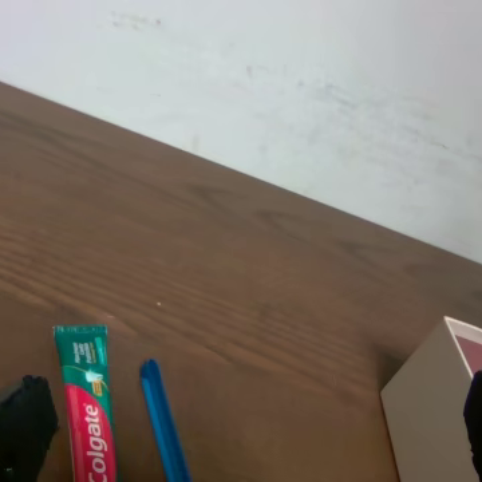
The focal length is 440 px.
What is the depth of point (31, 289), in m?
0.316
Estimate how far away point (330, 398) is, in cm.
33.8
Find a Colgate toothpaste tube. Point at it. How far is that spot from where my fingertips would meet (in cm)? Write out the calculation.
Where the fingertips would meet: at (245, 396), depth ≈ 9.5 cm
Colgate toothpaste tube: at (81, 340), depth ≈ 28.3 cm
Forward = object depth - fingertip depth = 28.3 - 9.5 = 18.8 cm
Right of the fingertips ≈ -10.9 cm
Down from the fingertips ≈ 3.0 cm
Straight-line distance = √(forward² + right² + down²) = √(18.8² + (-10.9)² + 3.0²) = 21.9 cm
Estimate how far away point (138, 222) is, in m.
0.431
